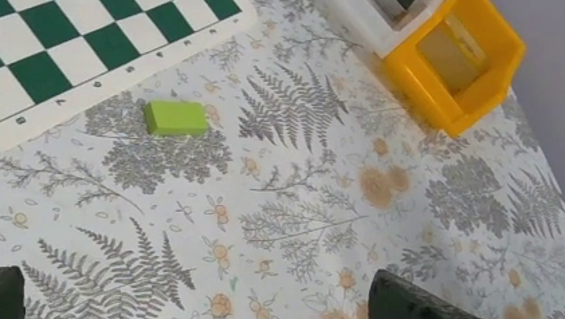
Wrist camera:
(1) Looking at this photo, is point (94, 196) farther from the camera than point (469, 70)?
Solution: No.
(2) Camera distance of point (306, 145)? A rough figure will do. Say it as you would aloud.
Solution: Fifty-seven centimetres.
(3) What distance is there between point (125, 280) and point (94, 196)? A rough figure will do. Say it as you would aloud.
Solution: Seven centimetres.
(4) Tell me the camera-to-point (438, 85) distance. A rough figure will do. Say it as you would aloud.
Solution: Sixty-seven centimetres.
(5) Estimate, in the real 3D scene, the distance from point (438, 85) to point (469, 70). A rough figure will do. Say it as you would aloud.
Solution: Eleven centimetres.
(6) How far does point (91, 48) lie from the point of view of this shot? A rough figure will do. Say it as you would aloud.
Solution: Forty-six centimetres.
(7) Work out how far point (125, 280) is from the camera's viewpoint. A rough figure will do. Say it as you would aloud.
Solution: Thirty-nine centimetres.
